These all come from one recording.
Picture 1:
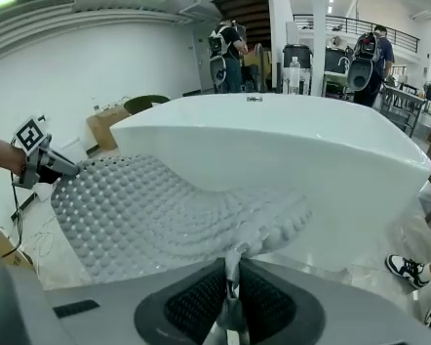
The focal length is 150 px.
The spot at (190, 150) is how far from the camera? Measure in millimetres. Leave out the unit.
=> 469
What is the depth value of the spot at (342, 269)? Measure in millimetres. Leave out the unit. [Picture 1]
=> 376
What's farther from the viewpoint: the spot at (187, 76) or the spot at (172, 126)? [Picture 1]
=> spot at (187, 76)
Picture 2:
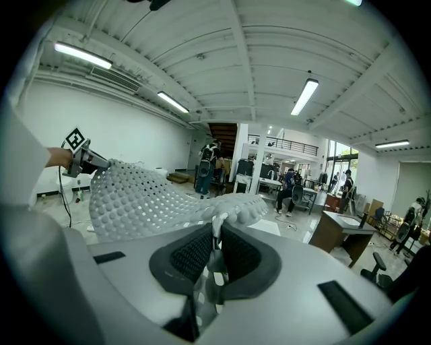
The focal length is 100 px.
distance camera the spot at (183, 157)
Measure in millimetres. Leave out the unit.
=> 5169
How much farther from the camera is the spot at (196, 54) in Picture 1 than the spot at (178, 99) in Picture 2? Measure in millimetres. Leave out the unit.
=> 1606
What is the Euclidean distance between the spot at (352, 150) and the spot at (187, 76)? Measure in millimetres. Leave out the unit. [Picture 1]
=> 5207
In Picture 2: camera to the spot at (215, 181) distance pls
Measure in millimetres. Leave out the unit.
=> 3940
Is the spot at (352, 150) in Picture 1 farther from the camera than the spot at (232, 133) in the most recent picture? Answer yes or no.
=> No.
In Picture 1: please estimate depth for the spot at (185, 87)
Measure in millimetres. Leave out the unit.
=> 4381
